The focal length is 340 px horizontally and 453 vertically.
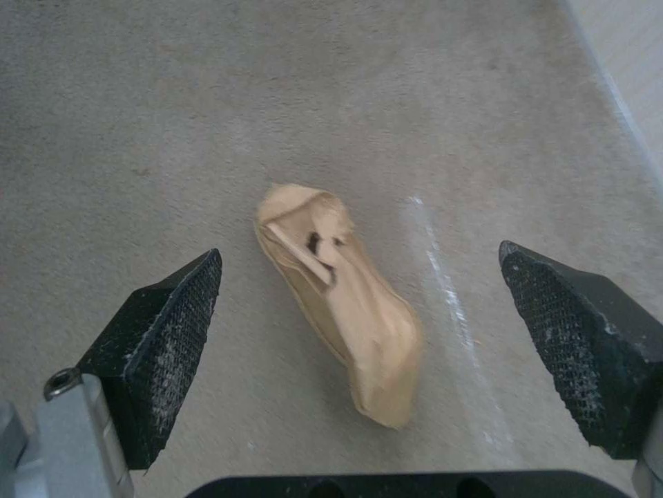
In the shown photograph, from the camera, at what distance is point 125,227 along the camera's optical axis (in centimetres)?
30.1

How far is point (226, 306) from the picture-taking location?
312mm

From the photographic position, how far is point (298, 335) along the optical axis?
325 millimetres

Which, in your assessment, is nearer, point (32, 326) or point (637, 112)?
point (32, 326)

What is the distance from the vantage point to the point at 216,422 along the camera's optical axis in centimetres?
29.0

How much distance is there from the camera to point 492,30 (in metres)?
0.49

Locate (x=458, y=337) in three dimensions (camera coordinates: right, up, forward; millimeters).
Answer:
(139, -72, 371)

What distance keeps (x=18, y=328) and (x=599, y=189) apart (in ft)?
2.23

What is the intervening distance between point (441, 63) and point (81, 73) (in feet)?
1.35

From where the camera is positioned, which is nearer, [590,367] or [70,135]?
[590,367]

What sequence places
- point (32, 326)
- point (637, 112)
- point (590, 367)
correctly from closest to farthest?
point (590, 367) < point (32, 326) < point (637, 112)

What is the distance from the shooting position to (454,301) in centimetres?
37.9

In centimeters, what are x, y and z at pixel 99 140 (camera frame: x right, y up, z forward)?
(-21.6, 7.6, 31.0)

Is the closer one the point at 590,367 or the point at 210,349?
the point at 590,367

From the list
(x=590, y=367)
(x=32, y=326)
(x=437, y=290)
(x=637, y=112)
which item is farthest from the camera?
(x=637, y=112)

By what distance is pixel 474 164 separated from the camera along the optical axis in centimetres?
42.5

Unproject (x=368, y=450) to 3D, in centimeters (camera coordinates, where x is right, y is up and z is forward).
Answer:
(3.5, -14.3, 32.1)

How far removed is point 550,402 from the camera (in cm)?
38.6

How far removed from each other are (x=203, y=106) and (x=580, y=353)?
0.35 metres

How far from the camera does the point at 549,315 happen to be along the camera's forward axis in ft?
0.32

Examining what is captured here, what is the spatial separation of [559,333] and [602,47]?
0.65 meters

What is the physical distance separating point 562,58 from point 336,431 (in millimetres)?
540

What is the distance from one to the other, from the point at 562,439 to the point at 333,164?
13.79 inches
